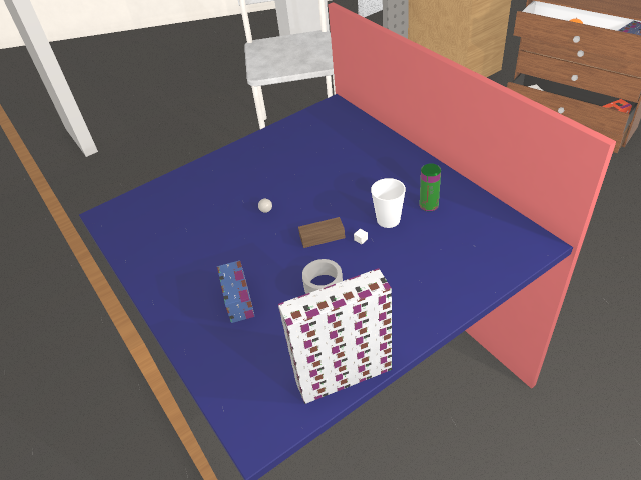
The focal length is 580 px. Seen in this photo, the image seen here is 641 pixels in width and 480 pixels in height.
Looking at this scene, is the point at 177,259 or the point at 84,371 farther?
the point at 84,371

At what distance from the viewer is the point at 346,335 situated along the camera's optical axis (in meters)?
1.12

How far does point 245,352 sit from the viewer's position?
4.395ft

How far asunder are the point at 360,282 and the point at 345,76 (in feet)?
3.64

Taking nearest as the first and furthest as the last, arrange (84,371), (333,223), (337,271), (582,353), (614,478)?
(337,271) < (333,223) < (614,478) < (582,353) < (84,371)

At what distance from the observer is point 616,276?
2.26m

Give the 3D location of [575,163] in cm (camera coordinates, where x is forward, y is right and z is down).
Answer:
(134.3, 59.1, -17.8)

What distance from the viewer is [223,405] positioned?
1.25 meters

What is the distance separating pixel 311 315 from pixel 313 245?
1.741ft

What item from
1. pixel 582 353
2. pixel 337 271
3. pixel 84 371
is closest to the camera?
pixel 337 271

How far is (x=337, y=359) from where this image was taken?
3.820 ft

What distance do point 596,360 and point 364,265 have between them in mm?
1050

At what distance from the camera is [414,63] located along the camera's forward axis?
165.2 centimetres

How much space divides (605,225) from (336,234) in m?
1.47

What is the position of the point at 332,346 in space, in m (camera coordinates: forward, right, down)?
(1.128, 0.023, 0.208)

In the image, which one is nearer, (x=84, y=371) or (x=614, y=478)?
(x=614, y=478)

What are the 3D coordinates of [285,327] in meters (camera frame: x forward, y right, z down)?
(1.075, -0.064, 0.163)

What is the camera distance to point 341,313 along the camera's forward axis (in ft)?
3.50

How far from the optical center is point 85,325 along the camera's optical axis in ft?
7.64

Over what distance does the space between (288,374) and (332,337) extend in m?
0.23

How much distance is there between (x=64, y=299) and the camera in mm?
2437

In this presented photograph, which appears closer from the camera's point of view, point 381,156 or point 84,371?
point 381,156

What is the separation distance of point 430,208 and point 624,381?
975mm
